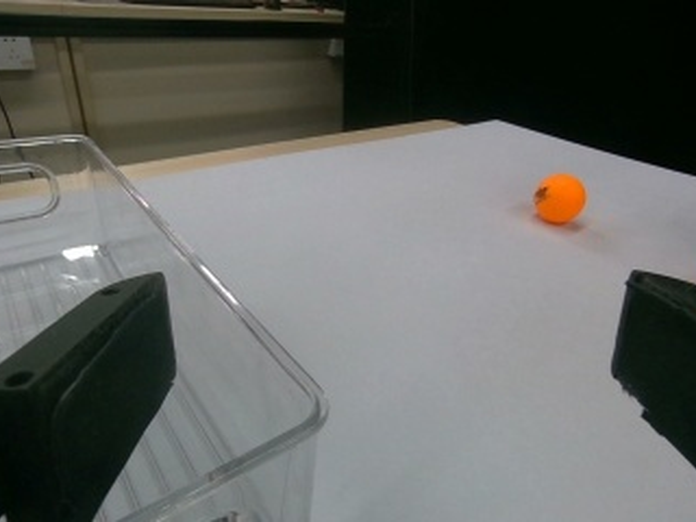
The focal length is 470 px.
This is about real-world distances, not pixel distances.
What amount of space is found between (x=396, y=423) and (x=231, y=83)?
148.7cm

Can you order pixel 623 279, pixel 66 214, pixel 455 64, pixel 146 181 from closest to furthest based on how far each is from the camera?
pixel 66 214, pixel 623 279, pixel 146 181, pixel 455 64

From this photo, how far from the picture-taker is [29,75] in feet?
3.797

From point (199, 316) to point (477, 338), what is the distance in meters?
0.150

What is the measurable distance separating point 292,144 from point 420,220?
0.277 meters

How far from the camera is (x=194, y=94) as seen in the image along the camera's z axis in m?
1.431

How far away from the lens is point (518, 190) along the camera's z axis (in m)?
0.457

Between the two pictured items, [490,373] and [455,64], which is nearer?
[490,373]

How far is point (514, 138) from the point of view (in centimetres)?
62.3

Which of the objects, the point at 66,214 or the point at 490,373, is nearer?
the point at 490,373

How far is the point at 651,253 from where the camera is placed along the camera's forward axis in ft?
1.187

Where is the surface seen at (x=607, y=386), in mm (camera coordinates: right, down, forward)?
(126, 61, 229)

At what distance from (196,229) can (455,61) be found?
1.021m

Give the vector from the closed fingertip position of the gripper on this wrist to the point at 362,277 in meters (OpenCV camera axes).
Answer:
(0.000, 0.004, 0.182)

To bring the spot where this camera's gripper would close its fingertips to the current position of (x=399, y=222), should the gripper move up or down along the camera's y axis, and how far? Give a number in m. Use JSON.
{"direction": "up", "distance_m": 0.036}

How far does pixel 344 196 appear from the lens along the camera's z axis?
40.6 centimetres

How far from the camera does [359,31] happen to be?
1.321 m

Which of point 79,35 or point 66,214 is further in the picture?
point 79,35

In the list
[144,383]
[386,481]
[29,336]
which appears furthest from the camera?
[29,336]

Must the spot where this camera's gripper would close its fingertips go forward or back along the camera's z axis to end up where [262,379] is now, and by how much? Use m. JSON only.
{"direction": "forward", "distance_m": 0.020}

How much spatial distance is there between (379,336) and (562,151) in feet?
1.500

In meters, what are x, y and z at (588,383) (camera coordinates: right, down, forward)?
(0.117, 0.060, 0.230)

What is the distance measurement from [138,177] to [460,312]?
0.352m

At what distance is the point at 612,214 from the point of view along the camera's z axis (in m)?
0.422

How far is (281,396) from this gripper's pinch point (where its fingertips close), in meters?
0.042

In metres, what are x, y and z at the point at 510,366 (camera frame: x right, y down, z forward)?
(0.081, 0.053, 0.235)

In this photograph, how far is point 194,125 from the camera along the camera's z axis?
147.2 cm
